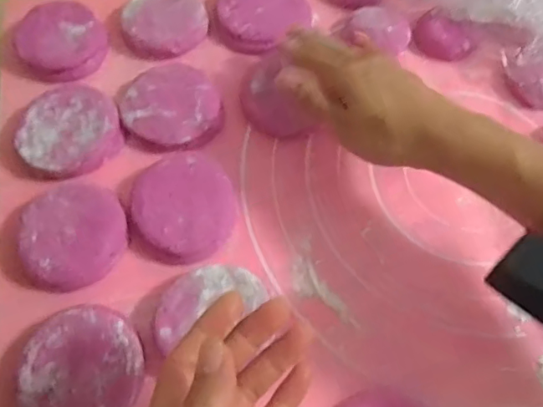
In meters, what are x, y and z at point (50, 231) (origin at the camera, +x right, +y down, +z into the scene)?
(-0.147, 0.019, 0.345)

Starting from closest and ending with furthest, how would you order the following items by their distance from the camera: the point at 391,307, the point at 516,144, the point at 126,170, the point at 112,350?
the point at 516,144 → the point at 112,350 → the point at 391,307 → the point at 126,170

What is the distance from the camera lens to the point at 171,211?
357 mm

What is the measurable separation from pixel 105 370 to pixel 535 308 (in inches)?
9.41

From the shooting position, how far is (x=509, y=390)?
321 millimetres

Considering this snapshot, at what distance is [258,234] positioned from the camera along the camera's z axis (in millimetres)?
369

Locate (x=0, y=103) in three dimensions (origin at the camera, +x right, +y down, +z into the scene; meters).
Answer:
(-0.216, -0.080, 0.412)

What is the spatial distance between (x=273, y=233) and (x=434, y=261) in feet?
0.375

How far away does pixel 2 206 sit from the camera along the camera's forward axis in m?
0.367

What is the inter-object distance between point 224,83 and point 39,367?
248 millimetres

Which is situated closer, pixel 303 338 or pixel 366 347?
pixel 303 338

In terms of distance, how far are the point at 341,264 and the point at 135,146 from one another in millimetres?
180

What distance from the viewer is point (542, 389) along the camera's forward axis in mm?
320

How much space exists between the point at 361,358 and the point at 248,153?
171mm

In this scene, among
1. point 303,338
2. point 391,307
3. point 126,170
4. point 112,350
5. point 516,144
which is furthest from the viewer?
point 126,170

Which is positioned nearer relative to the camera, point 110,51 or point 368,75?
point 368,75

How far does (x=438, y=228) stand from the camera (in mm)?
371

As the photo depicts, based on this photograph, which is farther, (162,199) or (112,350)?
(162,199)

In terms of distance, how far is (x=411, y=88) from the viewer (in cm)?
31.8

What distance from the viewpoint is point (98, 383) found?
30.5 centimetres

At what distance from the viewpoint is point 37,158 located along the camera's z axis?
374mm

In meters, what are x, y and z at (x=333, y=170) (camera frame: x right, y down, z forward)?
(0.047, -0.025, 0.394)

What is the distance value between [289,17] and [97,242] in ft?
0.818
